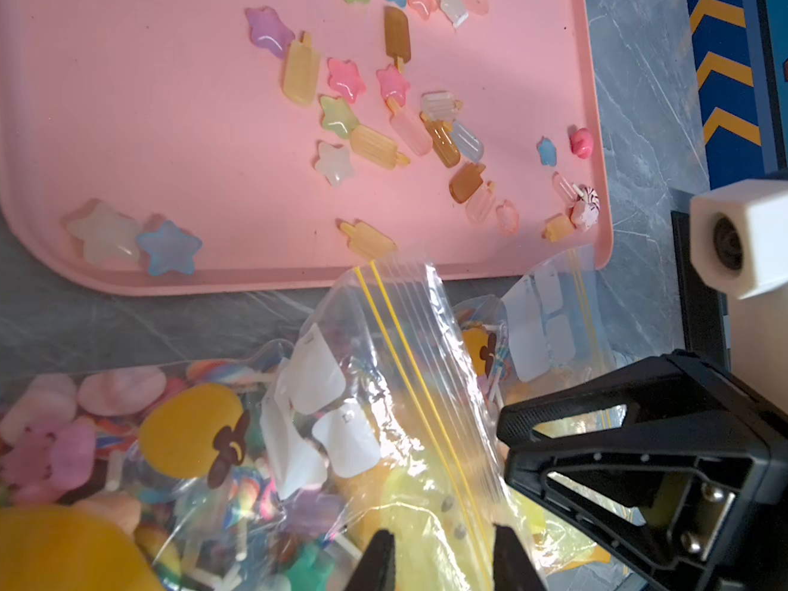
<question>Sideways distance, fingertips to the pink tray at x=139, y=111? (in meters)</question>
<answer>left: 0.122 m</answer>
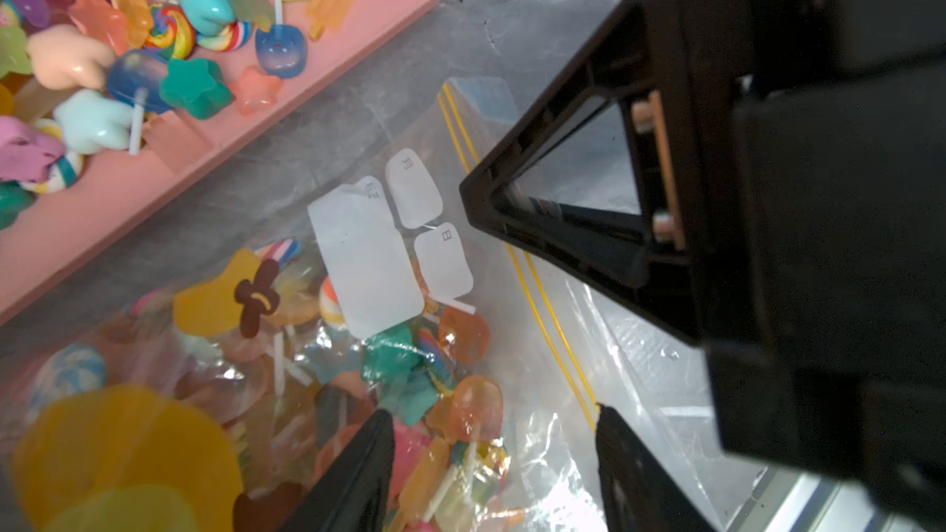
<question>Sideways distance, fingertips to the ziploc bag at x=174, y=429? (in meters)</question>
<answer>left: 0.094 m</answer>
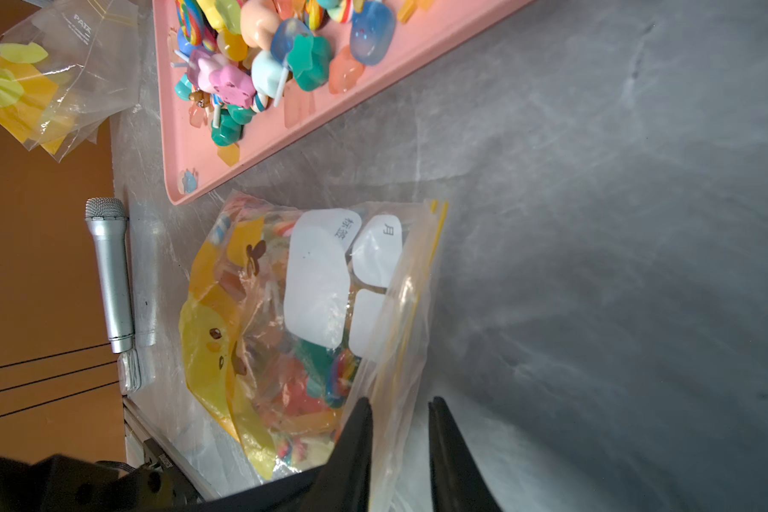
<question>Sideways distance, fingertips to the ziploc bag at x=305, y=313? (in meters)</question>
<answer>left: 0.044 m</answer>
